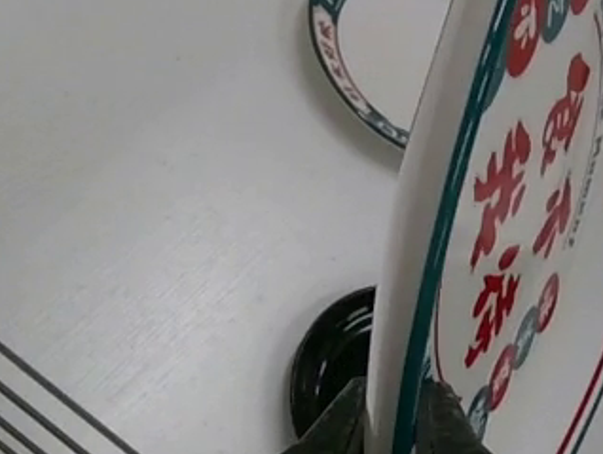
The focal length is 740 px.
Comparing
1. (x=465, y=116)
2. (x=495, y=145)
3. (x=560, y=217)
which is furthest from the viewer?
(x=560, y=217)

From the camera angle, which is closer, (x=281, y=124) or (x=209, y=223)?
(x=209, y=223)

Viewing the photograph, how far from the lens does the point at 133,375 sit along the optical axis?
424mm

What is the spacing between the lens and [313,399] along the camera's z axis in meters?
0.432

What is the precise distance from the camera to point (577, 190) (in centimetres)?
19.5

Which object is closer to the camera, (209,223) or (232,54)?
(209,223)

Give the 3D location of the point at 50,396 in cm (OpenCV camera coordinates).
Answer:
(-13.1, 9.0, 40.7)

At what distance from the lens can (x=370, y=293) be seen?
0.469 metres

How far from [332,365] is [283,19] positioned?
0.258 m

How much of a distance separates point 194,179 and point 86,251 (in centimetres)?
8.1

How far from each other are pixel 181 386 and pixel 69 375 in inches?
2.30

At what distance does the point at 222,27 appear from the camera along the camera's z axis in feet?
1.773

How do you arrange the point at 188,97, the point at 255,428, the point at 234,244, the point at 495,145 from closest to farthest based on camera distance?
the point at 495,145
the point at 255,428
the point at 234,244
the point at 188,97

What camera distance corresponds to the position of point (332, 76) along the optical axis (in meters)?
0.536

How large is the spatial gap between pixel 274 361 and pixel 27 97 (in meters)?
0.211

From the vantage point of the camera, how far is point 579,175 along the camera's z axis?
0.630ft

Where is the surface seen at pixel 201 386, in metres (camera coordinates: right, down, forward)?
(-0.056, 0.092, 0.432)

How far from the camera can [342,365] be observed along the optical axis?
450 millimetres

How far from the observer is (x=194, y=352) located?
439mm

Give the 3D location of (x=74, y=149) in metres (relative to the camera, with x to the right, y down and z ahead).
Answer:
(-0.130, -0.044, 0.470)

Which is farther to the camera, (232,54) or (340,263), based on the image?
(232,54)

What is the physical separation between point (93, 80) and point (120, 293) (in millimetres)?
139

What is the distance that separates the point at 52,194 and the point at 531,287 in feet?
1.101
